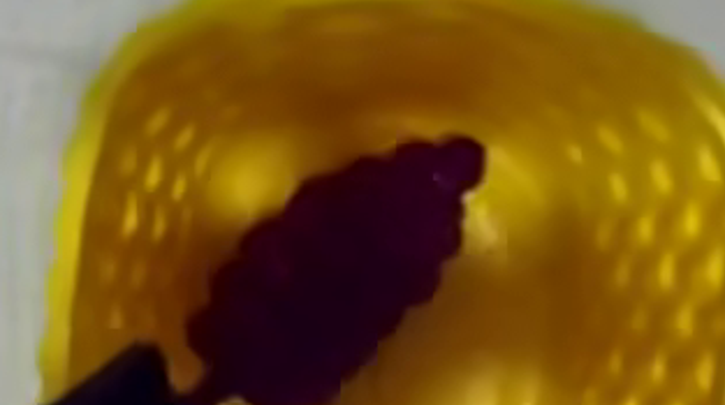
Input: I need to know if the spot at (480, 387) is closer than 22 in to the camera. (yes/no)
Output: yes
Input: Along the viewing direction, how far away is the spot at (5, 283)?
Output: 10.9 in
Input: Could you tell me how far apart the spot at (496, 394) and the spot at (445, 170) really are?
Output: 2.9 in
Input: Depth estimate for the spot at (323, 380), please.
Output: 10.6 in
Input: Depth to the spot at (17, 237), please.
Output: 11.0 in
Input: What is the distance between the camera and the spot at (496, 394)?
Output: 10.9 in
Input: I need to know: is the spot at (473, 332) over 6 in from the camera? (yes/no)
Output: yes
